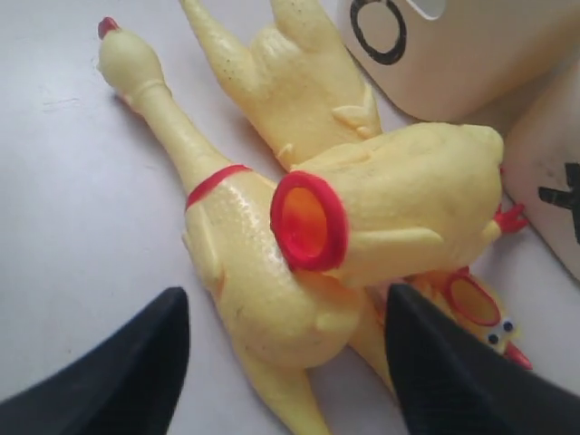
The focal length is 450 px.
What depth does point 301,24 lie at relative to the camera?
30.2 cm

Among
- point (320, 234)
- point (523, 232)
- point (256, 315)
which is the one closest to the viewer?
point (320, 234)

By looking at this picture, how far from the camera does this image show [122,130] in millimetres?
343

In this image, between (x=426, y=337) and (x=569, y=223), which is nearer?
(x=426, y=337)

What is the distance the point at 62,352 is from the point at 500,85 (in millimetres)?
367

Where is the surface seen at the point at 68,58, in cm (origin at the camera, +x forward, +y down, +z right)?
(36.6, -11.4, -17.9)

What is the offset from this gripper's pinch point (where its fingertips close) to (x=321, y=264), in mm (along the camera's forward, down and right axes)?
(84, -2, 15)

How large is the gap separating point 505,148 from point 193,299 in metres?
0.27

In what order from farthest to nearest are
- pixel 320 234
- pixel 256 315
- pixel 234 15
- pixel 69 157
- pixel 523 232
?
pixel 234 15 → pixel 523 232 → pixel 69 157 → pixel 256 315 → pixel 320 234

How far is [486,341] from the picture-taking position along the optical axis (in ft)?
0.88

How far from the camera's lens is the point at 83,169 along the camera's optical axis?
323mm

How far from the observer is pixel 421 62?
0.34m

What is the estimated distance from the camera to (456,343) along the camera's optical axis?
85mm

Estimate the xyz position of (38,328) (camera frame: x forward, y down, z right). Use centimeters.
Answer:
(27.1, 7.8, -15.0)

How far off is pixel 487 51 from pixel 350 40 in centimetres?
13.2

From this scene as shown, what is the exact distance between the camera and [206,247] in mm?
255

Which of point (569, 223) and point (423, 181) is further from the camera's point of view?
point (569, 223)

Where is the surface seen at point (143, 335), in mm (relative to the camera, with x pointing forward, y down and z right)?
(90, 27, -29)

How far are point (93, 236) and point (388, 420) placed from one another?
0.733 ft

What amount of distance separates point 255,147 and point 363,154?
0.468ft

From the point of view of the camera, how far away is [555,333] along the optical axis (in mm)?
322

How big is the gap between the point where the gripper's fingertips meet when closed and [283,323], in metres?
0.11

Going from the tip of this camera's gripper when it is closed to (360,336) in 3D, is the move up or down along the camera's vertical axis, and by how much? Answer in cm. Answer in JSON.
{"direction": "down", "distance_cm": 5.2}

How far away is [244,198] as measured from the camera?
10.29 inches

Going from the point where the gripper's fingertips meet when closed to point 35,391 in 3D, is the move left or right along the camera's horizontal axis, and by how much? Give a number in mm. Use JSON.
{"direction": "left", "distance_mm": 40}

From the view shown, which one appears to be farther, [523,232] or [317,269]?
[523,232]

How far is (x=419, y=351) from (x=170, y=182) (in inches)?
10.39
